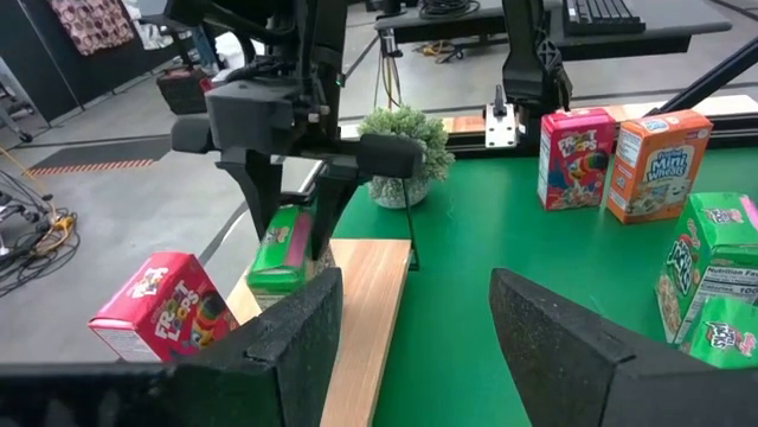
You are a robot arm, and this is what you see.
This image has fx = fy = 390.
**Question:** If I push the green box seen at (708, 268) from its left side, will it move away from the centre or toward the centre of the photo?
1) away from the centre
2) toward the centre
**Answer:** 1

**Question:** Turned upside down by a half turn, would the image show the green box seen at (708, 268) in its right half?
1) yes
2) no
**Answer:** 2

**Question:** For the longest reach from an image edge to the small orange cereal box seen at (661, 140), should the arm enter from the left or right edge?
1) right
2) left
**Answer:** 2

